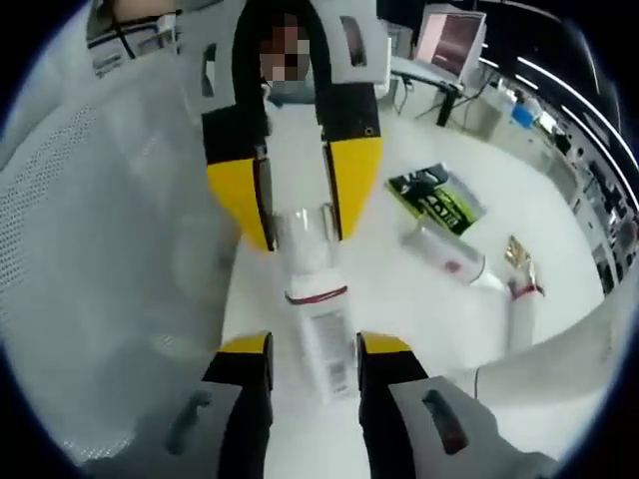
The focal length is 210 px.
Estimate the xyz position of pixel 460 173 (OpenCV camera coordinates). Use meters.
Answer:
(0.263, -0.124, 0.304)

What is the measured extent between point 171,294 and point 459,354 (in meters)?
0.271

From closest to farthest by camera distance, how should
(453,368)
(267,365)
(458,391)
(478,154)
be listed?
(458,391), (267,365), (453,368), (478,154)

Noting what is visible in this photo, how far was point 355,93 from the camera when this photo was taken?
0.064 meters

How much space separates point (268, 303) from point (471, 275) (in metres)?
0.195

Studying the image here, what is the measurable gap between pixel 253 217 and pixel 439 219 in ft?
0.748

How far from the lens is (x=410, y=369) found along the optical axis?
0.065 m

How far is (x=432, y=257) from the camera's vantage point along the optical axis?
18.8cm

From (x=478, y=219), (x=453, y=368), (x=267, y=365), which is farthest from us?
(x=478, y=219)

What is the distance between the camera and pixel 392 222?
0.222 m

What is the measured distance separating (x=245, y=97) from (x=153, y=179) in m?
0.299

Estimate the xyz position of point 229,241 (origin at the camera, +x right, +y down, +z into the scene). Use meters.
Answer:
(-0.085, 0.001, 0.196)

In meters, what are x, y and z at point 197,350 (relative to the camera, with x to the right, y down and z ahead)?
(-0.096, 0.088, 0.135)

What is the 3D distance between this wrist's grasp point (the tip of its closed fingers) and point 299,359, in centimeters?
4.2

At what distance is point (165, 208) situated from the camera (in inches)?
8.59

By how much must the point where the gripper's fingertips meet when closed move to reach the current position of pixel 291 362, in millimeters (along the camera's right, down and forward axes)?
(-30, 34, 10)

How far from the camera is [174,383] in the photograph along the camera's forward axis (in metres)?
0.115

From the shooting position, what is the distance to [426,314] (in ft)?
0.534

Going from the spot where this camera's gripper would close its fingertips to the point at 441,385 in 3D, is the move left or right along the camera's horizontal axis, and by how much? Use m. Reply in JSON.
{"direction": "right", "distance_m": 0.032}

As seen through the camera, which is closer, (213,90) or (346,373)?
(213,90)

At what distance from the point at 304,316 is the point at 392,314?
0.105 metres

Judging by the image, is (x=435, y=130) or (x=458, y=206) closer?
(x=458, y=206)

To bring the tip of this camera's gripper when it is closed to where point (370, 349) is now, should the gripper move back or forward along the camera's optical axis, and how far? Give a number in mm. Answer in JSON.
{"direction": "back", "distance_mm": 43}

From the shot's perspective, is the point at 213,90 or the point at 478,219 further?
the point at 478,219

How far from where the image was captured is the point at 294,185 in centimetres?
24.7

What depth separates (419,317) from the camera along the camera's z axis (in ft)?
0.529

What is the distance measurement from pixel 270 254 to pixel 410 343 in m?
0.147
